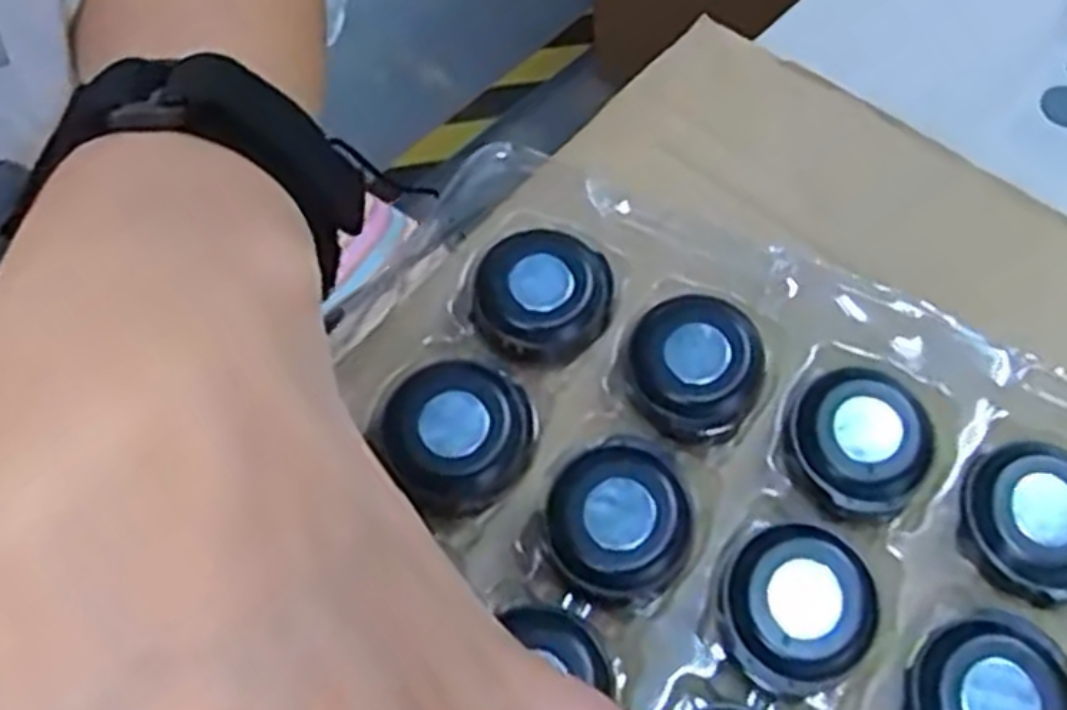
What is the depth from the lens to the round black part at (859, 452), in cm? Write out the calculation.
Opposite edges: (859, 368), (859, 519)
Physical span across the line of sight ≈ 3.1 cm
Span in the image = 519 − 368 = 151 px
Focal length ≈ 1000 px
Distance = focal length × physical span / span in the image = 1000 × 3.1 / 151 = 20.5 cm
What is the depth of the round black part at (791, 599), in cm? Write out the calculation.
Opposite edges: (800, 525), (800, 694)
Physical span across the line of sight ≈ 3.2 cm
Span in the image = 694 − 525 = 169 px
Distance = focal length × physical span / span in the image = 1000 × 3.2 / 169 = 18.9 cm
